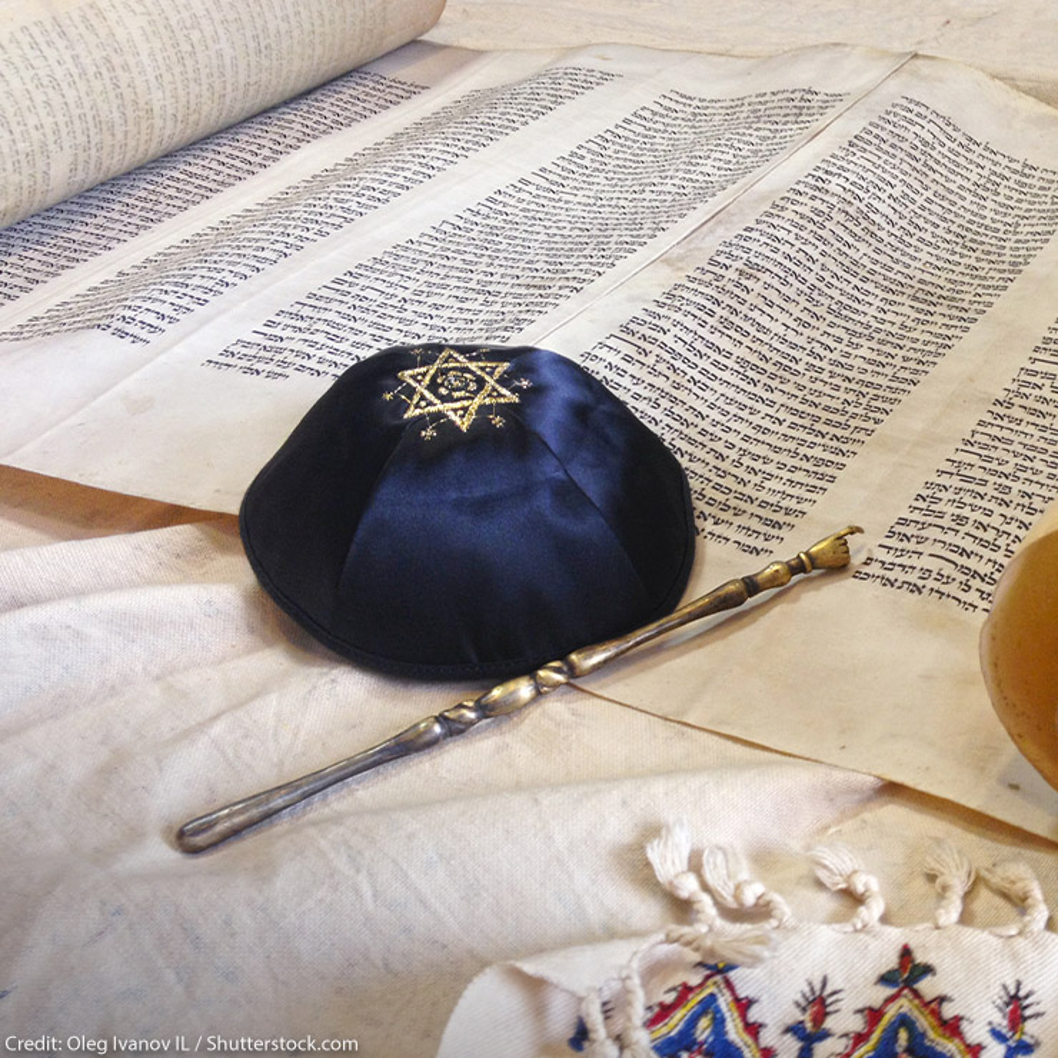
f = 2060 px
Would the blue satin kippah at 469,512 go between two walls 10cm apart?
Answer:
no
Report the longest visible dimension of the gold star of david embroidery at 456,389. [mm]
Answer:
44mm
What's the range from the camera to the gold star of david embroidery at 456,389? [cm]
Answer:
77.1cm
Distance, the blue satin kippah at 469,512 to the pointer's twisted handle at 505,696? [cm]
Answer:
6.9cm
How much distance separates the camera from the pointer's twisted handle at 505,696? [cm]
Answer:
73.4cm
